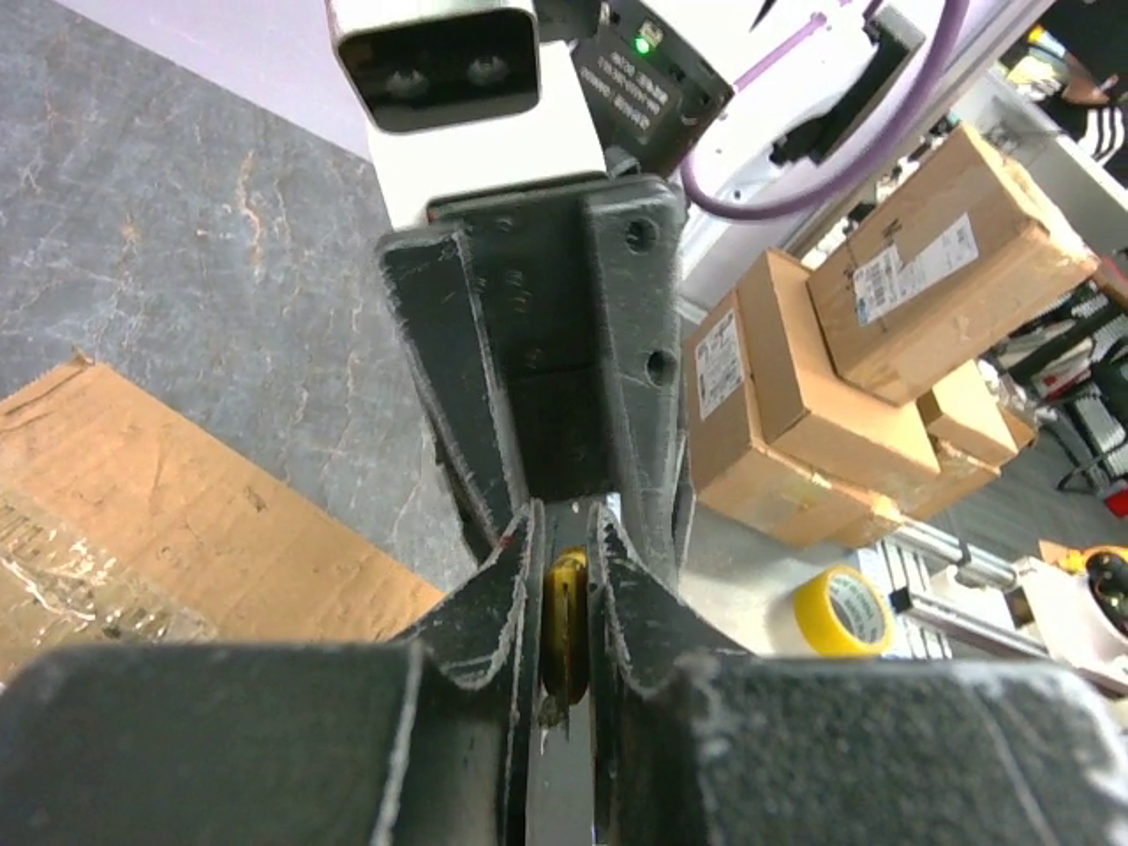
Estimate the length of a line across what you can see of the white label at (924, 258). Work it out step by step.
Physical size: about 12.7 cm
Edges: (855, 300), (971, 230)
Apparent size = sqrt((971 - 855)^2 + (300 - 230)^2) = 135 px
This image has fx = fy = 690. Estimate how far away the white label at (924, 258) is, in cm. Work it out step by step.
Depth = focal length * physical size / apparent size = 690 * 12.7 / 135 = 64.9 cm
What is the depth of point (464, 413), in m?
0.172
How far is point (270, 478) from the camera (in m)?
0.329
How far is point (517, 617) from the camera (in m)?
0.085
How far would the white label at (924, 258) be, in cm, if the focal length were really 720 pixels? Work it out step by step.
Depth = focal length * physical size / apparent size = 720 * 12.7 / 135 = 67.7 cm
